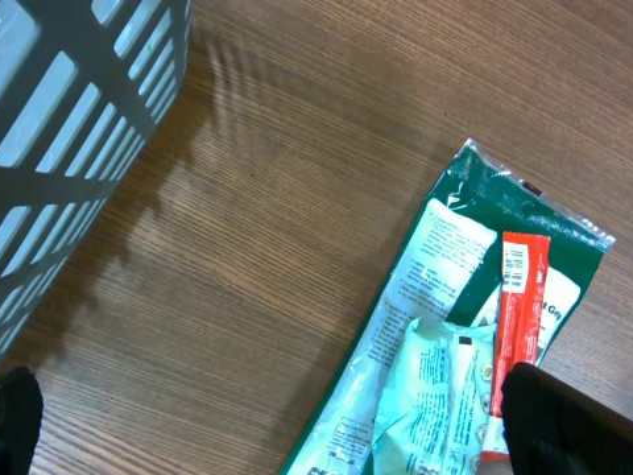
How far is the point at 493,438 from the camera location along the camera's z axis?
295mm

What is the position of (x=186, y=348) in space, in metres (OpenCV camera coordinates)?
(-0.087, 0.074, 0.279)

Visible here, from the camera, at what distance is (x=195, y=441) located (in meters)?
0.283

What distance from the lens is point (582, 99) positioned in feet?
1.068

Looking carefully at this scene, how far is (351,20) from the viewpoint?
290 mm

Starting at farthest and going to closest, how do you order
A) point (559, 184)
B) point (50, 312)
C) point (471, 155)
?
point (559, 184) → point (471, 155) → point (50, 312)

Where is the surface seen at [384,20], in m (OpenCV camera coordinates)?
(0.045, -0.147, 0.294)

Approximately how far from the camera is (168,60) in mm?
198

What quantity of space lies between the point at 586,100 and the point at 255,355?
11.81 inches

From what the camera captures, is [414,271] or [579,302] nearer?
[414,271]

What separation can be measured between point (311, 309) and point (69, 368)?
164 millimetres

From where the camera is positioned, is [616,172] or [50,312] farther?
[616,172]

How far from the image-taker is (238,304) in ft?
0.932

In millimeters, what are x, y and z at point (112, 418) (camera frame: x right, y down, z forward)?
(-135, 120, 272)

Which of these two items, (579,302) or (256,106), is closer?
(256,106)

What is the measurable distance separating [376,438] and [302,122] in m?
0.214

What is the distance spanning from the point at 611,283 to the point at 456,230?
139mm

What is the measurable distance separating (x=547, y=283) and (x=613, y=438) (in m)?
0.264

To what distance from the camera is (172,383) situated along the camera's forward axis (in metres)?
0.278

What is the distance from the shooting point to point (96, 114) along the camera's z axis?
15.1 cm

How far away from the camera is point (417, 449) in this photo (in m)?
0.270

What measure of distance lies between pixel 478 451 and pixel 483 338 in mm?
71

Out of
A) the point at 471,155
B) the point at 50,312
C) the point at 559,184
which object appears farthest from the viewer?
the point at 559,184
